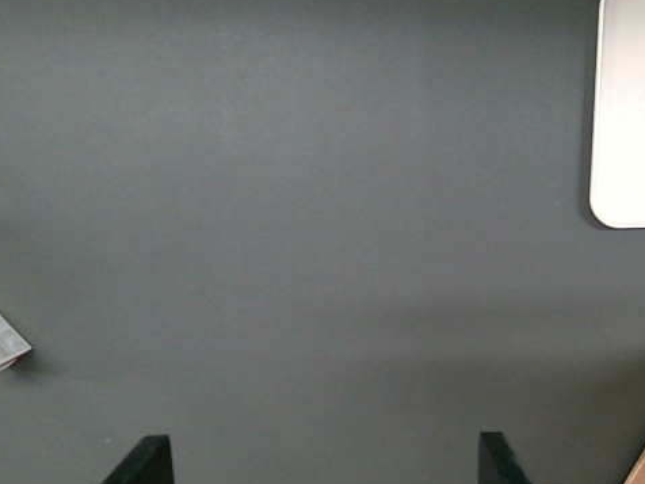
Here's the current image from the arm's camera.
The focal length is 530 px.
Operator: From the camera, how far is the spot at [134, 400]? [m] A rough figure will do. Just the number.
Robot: 0.63
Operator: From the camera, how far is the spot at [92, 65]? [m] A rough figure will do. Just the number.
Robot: 0.59
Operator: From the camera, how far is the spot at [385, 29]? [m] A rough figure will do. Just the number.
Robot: 0.56
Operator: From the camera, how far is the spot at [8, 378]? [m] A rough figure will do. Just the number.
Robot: 0.64
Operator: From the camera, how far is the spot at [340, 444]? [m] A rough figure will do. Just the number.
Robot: 0.62
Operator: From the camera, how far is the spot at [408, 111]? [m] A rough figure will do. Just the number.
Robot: 0.57
